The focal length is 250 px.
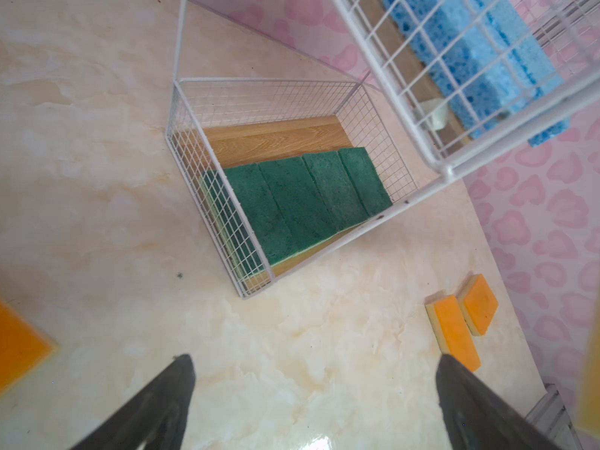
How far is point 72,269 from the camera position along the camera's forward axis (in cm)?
22.0

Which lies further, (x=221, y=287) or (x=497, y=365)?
(x=497, y=365)

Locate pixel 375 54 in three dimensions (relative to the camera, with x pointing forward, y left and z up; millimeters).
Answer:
(99, -31, 63)

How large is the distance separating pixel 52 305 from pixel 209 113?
9.87 inches

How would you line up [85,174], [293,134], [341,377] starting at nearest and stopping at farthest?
[85,174] < [341,377] < [293,134]

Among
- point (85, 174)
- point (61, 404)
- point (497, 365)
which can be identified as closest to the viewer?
point (61, 404)

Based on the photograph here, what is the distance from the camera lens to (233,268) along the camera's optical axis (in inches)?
10.83

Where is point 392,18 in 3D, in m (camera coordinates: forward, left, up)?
(0.096, -0.036, 0.075)

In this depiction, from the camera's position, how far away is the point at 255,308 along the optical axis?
0.929ft

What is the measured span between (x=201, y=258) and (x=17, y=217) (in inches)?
5.62

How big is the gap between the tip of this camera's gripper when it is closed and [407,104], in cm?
10.2

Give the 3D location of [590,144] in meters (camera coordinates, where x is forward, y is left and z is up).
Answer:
(0.525, -0.648, 0.167)

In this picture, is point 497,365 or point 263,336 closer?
point 263,336

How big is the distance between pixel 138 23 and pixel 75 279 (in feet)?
1.024

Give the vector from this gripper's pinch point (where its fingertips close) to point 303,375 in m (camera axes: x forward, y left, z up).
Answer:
(0.188, 0.000, -0.107)

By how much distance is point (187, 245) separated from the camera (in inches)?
10.69

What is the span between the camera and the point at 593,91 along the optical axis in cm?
6.0

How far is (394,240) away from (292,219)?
0.229 meters

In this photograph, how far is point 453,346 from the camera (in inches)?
15.78

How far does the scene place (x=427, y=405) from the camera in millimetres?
354

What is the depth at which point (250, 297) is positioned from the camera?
0.890 feet

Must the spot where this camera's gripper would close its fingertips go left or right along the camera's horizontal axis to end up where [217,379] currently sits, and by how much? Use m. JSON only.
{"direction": "left", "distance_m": 0.081}

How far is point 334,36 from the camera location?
519 millimetres

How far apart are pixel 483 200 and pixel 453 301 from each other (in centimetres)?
41.6

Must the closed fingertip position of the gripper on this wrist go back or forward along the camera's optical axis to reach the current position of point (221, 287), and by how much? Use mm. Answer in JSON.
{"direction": "forward", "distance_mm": 179}

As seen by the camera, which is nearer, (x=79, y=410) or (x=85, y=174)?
(x=79, y=410)

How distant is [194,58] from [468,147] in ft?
1.303
